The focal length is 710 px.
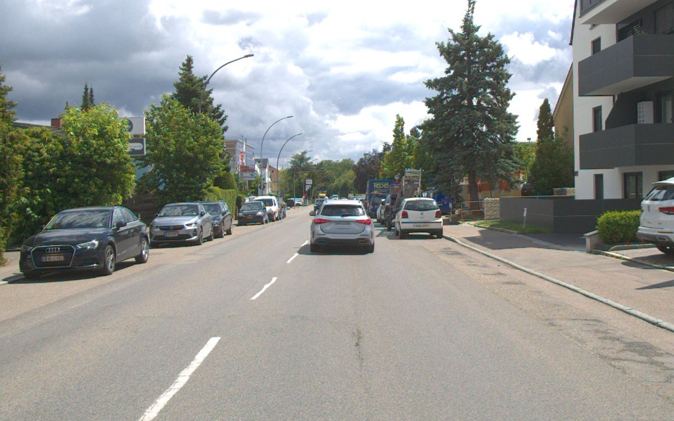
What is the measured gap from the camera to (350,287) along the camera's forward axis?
502 inches

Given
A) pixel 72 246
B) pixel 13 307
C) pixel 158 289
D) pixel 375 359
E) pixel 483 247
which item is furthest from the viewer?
pixel 483 247

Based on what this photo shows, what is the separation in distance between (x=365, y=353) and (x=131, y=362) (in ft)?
7.55

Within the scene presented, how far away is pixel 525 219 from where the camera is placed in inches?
1016

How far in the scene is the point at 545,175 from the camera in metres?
42.4

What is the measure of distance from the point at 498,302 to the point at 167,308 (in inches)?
191

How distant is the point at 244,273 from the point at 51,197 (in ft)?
40.4

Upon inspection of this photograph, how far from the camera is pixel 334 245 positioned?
764 inches

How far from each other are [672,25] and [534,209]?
8.15 metres

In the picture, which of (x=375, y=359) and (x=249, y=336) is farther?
(x=249, y=336)

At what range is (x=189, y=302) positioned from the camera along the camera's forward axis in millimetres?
10946

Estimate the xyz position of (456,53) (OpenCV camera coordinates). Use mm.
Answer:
(7018, -8770, 41364)

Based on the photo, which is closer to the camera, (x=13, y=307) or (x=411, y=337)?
(x=411, y=337)

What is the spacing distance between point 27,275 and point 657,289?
12205 millimetres

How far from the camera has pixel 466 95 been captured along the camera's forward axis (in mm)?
40347

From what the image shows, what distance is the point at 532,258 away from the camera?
1725 centimetres

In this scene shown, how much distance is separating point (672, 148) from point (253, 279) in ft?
53.1

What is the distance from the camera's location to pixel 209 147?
4221 cm

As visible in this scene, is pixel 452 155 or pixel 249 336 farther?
pixel 452 155

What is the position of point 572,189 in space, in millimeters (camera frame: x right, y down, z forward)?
(12255, -1051, 36828)

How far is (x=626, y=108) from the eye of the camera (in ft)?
85.0

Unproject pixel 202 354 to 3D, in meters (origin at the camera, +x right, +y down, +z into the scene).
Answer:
(-1.35, 1.37, 7.21)

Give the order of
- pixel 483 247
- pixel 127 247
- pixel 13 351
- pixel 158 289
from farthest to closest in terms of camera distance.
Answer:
pixel 483 247 → pixel 127 247 → pixel 158 289 → pixel 13 351
